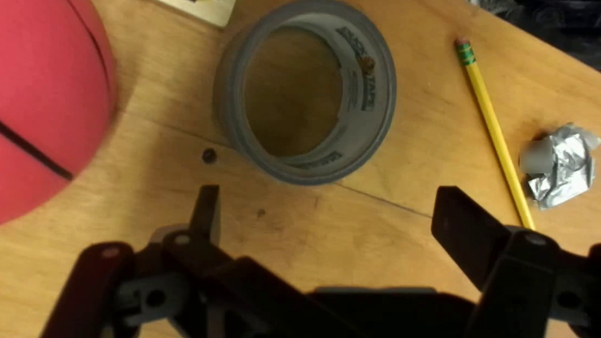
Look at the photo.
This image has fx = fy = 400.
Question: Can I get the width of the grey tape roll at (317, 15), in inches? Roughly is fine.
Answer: 4 inches.

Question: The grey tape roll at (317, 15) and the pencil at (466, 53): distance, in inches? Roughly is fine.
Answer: 5 inches.

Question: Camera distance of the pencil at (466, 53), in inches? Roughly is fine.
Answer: 10 inches.

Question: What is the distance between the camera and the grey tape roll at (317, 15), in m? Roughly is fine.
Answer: 0.20 meters.

